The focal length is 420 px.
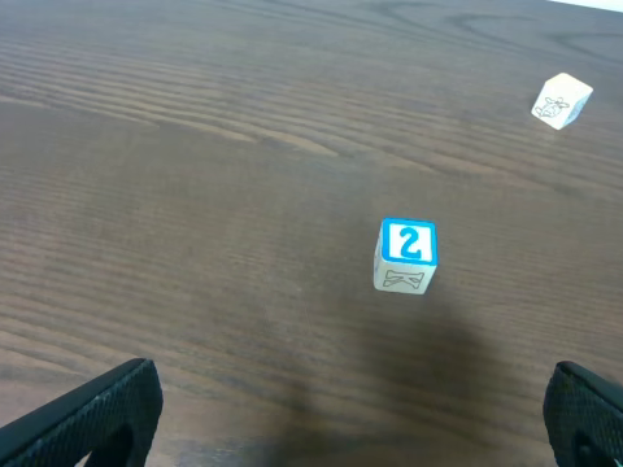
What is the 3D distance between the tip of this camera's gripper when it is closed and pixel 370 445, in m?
0.117

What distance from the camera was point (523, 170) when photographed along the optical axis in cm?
30.4

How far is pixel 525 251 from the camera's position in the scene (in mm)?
258

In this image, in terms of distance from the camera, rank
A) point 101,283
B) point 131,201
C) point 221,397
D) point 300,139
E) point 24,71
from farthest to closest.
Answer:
point 24,71, point 300,139, point 131,201, point 101,283, point 221,397

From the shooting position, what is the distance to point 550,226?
27.1cm

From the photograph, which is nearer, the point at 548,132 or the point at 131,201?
the point at 131,201

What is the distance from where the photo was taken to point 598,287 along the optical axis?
0.243 m

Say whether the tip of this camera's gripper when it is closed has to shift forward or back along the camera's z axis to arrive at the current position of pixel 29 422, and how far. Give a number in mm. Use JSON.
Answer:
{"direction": "back", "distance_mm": 27}

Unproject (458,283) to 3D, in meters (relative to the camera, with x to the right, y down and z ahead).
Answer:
(0.088, 0.030, 0.244)

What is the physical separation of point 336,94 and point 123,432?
317 mm

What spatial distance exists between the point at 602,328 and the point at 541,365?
0.159 ft

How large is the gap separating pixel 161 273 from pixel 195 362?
5.8 centimetres

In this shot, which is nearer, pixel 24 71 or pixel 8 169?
pixel 8 169

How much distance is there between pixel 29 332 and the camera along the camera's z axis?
223 millimetres

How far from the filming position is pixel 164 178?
11.42 inches

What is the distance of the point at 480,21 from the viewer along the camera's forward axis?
44.6 cm

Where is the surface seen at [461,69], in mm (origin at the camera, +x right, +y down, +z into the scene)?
(142, -155, 386)

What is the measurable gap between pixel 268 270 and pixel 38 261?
0.128 meters

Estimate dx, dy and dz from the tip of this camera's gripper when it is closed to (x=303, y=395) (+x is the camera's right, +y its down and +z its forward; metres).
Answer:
(-0.012, 0.044, 0.110)

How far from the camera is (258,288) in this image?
0.240 metres

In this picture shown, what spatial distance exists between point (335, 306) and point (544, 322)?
120 millimetres

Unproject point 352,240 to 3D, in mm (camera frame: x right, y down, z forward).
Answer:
(26, 4, 261)

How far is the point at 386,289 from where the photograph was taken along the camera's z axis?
0.784ft

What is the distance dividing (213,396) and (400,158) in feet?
0.664

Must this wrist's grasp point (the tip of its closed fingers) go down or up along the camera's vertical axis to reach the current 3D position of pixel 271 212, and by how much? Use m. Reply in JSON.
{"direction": "up", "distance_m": 0.048}

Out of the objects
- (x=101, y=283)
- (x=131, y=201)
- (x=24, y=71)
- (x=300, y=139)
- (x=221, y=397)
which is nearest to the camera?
(x=221, y=397)
